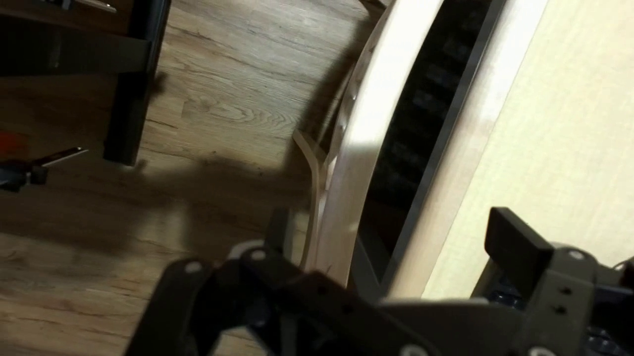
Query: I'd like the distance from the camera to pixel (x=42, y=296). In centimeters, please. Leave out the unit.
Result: 118.1
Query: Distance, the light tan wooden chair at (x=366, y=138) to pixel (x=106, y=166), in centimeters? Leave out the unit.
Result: 109.0
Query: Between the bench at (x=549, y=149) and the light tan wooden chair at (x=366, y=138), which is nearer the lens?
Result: light tan wooden chair
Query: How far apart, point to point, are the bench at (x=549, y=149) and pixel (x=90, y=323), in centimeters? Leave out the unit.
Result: 142.0
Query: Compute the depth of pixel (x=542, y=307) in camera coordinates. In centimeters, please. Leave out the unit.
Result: 8.5
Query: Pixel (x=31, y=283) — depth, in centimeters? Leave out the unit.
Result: 116.5
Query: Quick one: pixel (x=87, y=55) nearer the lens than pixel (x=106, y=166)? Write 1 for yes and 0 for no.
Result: 1
